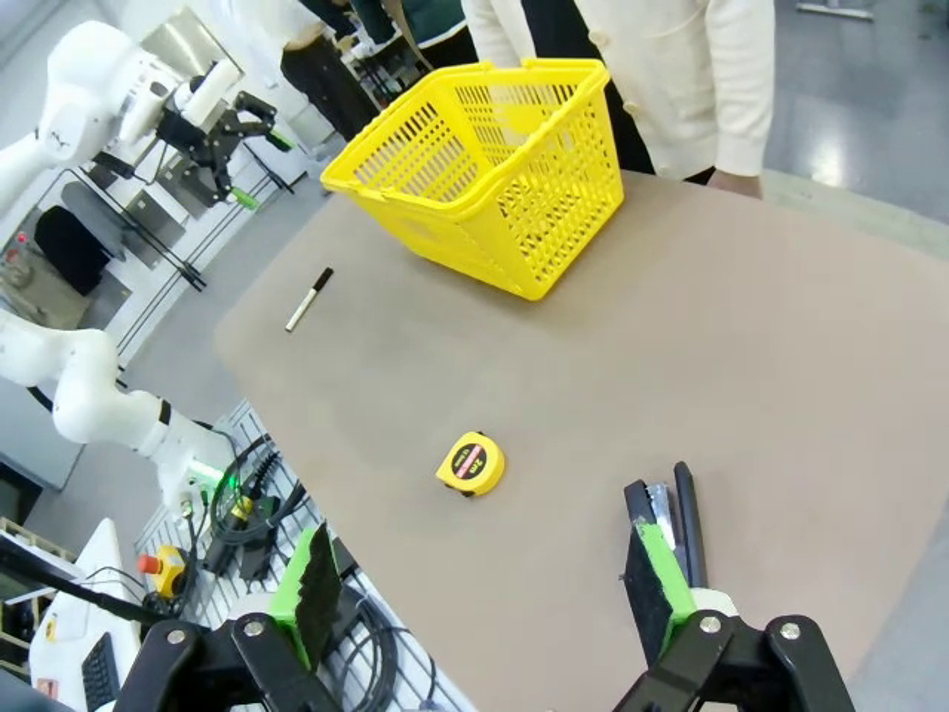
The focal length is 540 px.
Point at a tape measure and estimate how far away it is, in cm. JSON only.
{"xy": [472, 467], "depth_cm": 51.7}
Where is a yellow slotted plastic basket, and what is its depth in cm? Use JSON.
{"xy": [472, 149], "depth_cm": 79.8}
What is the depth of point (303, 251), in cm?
104.3
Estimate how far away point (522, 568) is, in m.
0.454
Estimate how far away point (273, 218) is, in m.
3.937
